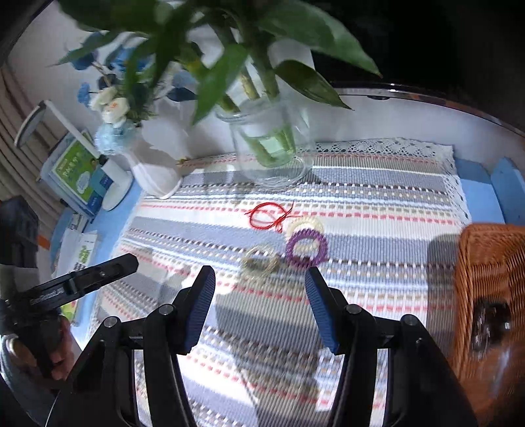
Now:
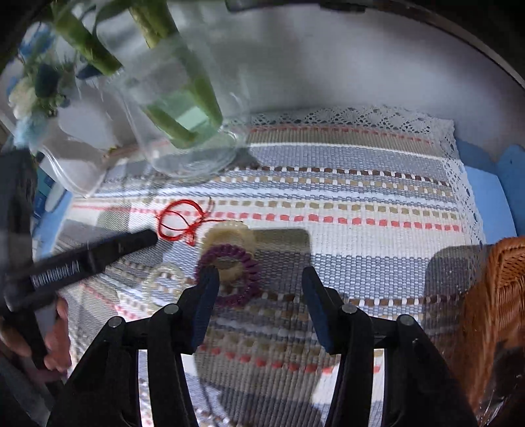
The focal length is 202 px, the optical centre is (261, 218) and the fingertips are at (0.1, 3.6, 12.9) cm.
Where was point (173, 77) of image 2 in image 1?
[272, 121]
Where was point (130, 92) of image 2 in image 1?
[242, 127]
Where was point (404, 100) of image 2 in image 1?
[416, 133]
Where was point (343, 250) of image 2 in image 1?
[375, 234]
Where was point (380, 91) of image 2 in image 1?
[399, 128]
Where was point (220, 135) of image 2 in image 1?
[293, 159]
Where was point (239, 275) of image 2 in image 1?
[314, 249]
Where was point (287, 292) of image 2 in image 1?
[344, 258]
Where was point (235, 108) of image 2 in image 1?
[300, 139]
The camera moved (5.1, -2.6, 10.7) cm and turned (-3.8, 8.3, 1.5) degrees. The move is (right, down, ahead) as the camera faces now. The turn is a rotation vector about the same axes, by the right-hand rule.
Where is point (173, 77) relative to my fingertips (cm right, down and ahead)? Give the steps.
In image 1: (272, 121)
Lens distortion: too large to triangulate
Estimated depth ~ 11.9 cm
Right of the camera ~ -7.0 cm
Down from the camera ~ -11.2 cm
Offset = (right, down, depth) - fingertips = (-7.0, -11.2, 11.9) - (0.1, 3.6, 12.9) = (-7.1, -14.8, -1.0) cm
If I closed now, would that point be between the fingertips? no
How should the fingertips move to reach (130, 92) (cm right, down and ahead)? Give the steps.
In image 1: (242, 127)
Lens distortion: too large to triangulate
Estimated depth ~ 11.8 cm
Right of the camera ~ -11.1 cm
Down from the camera ~ -10.7 cm
Offset = (right, down, depth) - fingertips = (-11.1, -10.7, 11.8) - (0.1, 3.6, 12.9) = (-11.2, -14.3, -1.1) cm
If I closed now, would that point be between the fingertips? no
